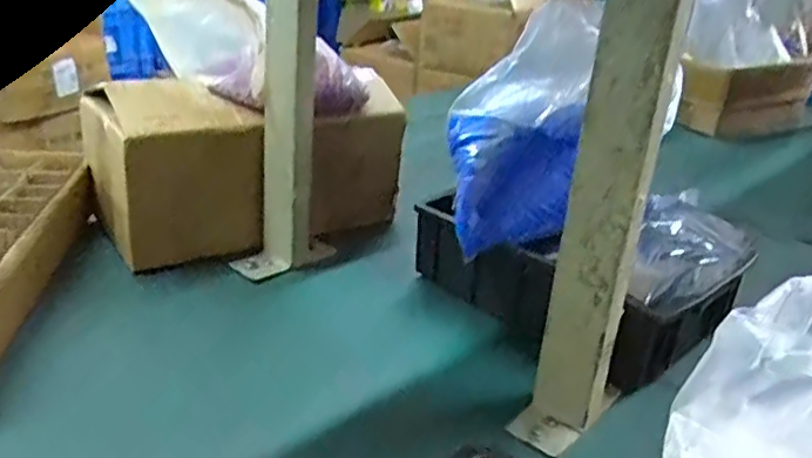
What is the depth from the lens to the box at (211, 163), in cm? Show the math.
Edge pixels: (92, 177), (407, 118)
True size across the line of sight ≈ 34.5 cm
Apparent size = sqrt((407 - 92)^2 + (177 - 118)^2) = 320 px
Focal length ≈ 730 px
Depth = focal length * true size / apparent size = 730 * 34.5 / 320 = 78.7 cm
